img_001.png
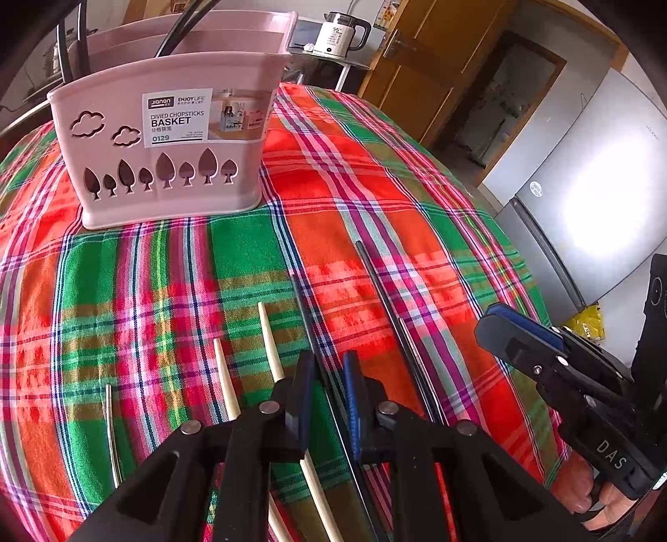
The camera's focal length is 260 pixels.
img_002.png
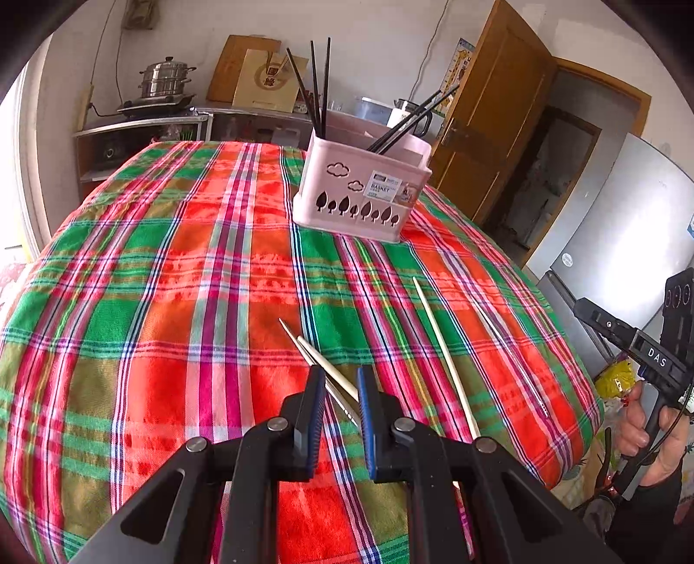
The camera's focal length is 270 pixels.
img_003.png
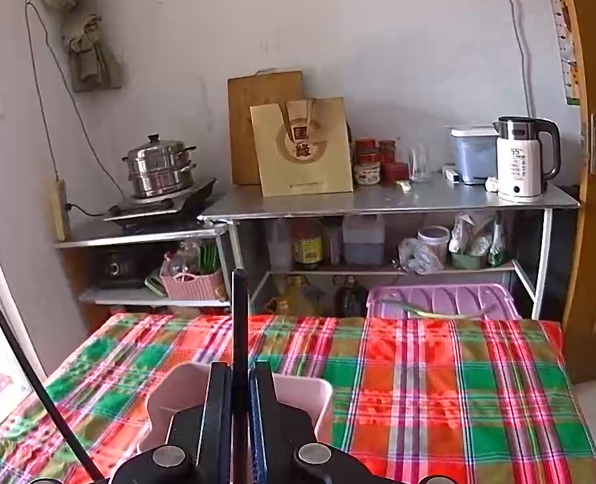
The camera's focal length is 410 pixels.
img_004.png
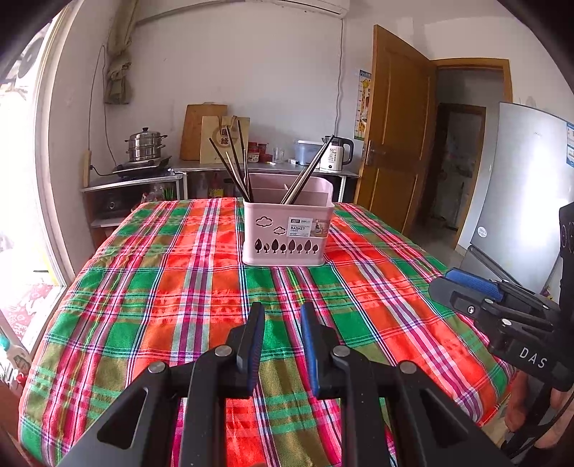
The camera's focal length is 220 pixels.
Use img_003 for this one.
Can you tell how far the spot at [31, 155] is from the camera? 1263 millimetres
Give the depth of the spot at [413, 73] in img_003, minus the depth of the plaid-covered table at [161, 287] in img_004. 1130 millimetres
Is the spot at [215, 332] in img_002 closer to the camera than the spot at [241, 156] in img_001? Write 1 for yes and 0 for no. 0
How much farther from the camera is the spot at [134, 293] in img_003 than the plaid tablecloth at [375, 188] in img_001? 1240 millimetres
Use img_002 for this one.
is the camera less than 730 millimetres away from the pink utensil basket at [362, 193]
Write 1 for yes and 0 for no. 1
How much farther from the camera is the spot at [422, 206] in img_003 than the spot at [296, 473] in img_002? 1087 millimetres
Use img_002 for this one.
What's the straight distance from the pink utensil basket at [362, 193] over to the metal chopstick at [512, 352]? 257 millimetres
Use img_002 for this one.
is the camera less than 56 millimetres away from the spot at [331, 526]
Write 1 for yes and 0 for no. 0
